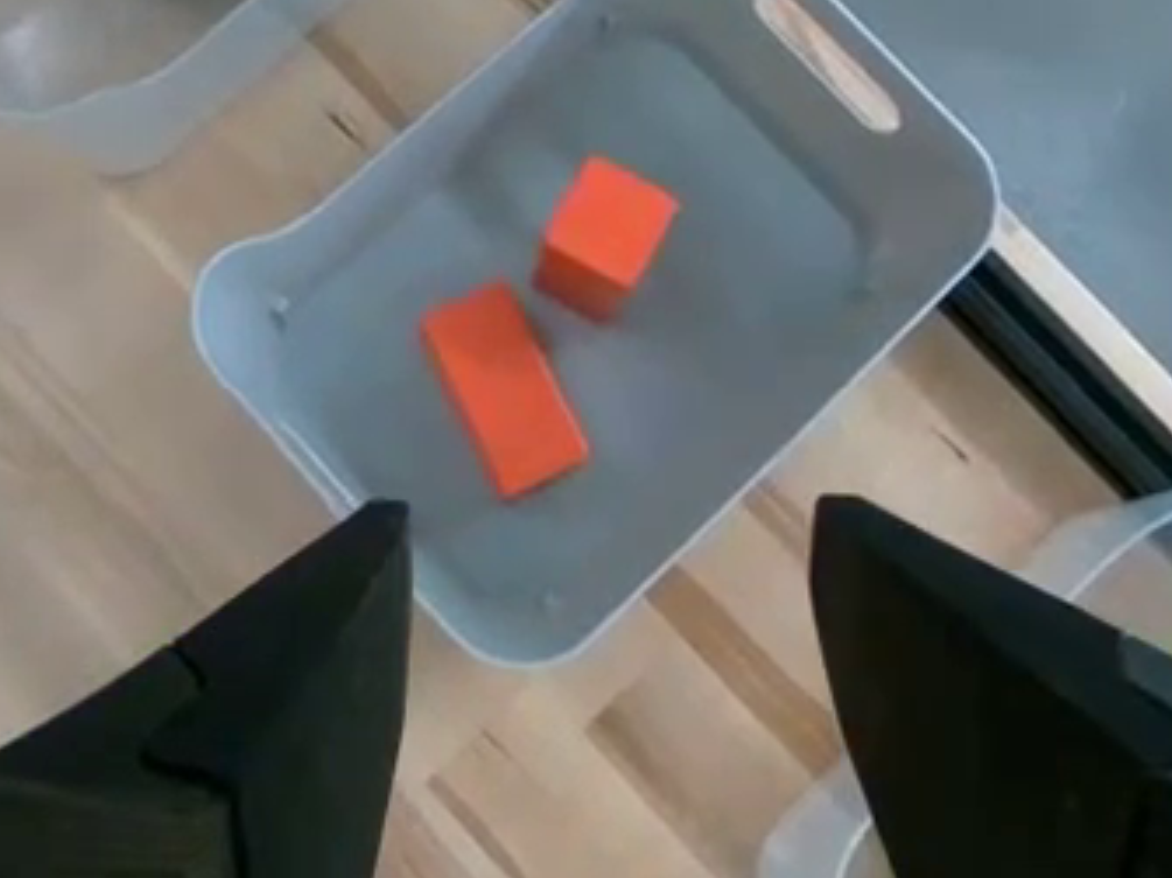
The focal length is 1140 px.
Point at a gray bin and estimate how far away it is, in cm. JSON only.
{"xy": [778, 68], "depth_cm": 36.5}
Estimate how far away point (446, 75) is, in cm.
40.7
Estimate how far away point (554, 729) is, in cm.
36.7
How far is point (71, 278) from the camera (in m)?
0.385
